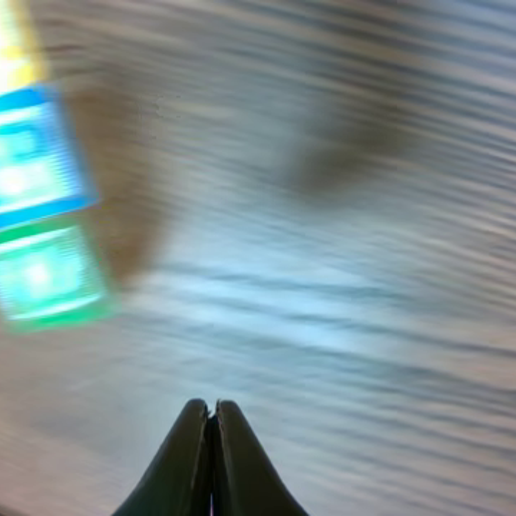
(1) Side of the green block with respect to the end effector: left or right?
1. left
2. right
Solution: 1. left
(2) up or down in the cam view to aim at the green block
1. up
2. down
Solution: 1. up
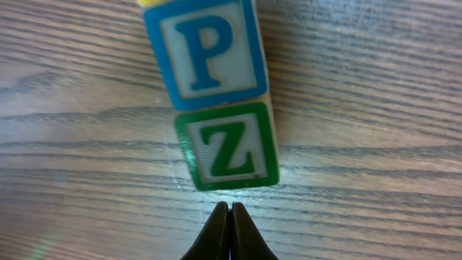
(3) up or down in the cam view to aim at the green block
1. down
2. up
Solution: 2. up
